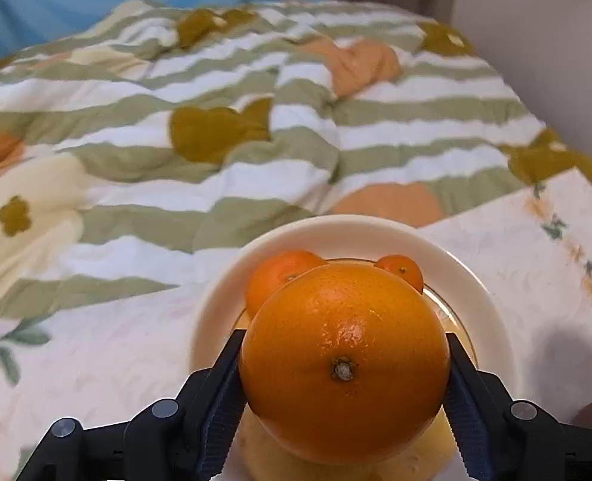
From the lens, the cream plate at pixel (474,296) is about 0.221 metres away.
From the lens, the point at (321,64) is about 0.652 metres away.
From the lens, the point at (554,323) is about 0.235 metres away.
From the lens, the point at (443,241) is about 0.294 metres away.
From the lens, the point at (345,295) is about 0.088 metres away.
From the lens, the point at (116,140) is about 0.555 metres away.
